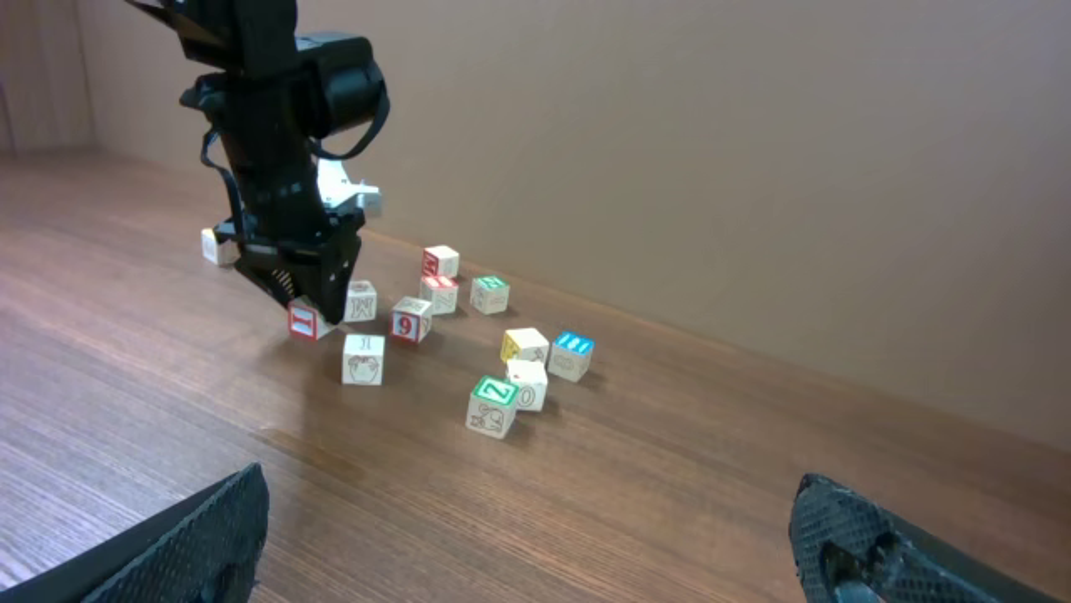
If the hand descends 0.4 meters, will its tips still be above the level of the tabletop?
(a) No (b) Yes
a
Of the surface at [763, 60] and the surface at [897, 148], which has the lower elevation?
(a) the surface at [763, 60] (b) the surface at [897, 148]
b
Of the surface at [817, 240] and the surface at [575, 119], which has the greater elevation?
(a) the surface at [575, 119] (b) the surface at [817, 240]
a
